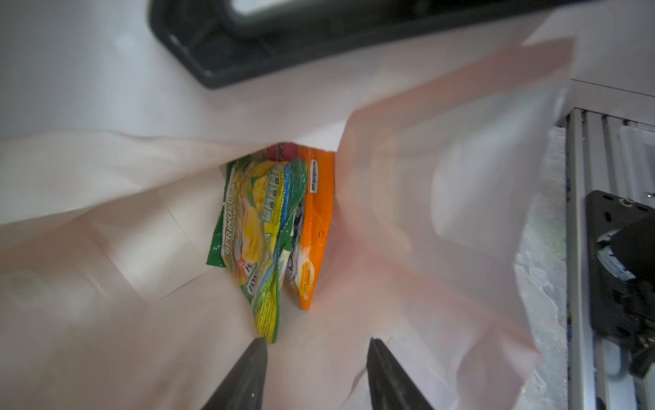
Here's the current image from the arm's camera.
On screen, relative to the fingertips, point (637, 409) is lower.
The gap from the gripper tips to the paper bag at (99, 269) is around 229 millimeters.
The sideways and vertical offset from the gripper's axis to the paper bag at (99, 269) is 197 millimeters left and 45 millimeters down.
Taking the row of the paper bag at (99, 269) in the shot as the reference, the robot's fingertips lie below it.
